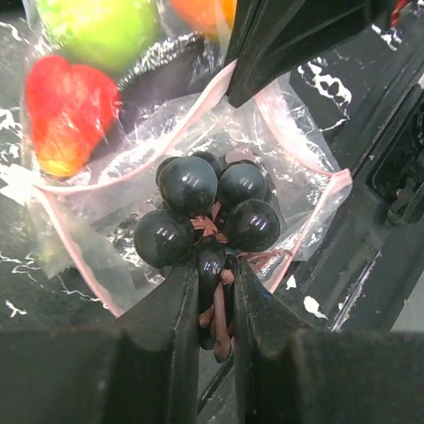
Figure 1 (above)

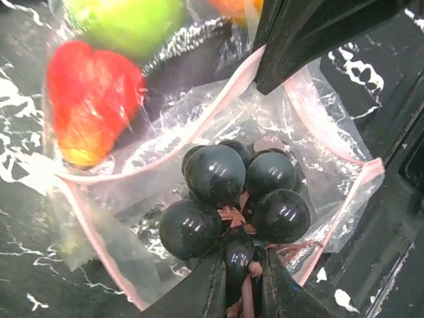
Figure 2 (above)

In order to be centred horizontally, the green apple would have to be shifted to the right.
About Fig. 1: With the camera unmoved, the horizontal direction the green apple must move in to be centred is right.
